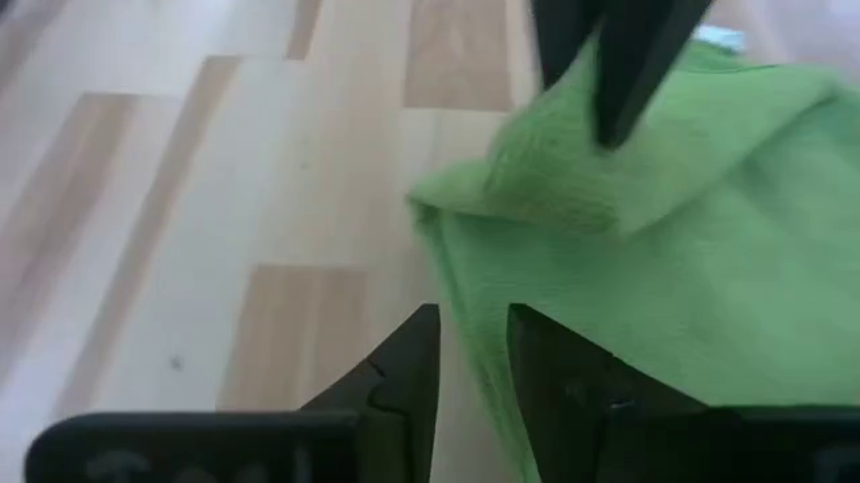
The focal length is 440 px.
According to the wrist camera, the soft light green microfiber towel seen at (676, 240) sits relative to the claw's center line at 6mm up.
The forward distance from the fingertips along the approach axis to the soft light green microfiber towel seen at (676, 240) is 41mm.
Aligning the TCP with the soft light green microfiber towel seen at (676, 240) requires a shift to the right.
